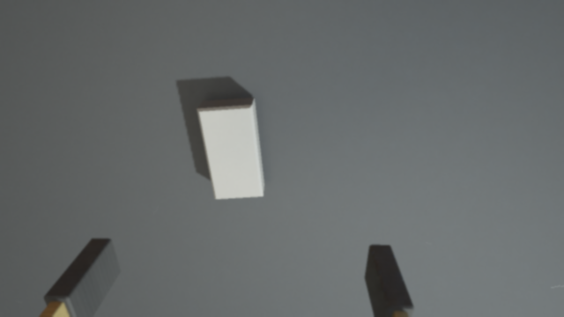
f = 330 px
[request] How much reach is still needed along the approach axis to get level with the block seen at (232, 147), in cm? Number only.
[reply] 9
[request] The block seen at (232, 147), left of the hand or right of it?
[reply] left
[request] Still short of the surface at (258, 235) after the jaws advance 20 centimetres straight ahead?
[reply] no
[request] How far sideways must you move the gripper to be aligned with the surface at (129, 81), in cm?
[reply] 8 left
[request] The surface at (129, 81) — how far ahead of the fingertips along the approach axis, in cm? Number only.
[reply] 10
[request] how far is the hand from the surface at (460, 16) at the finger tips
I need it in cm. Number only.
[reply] 16
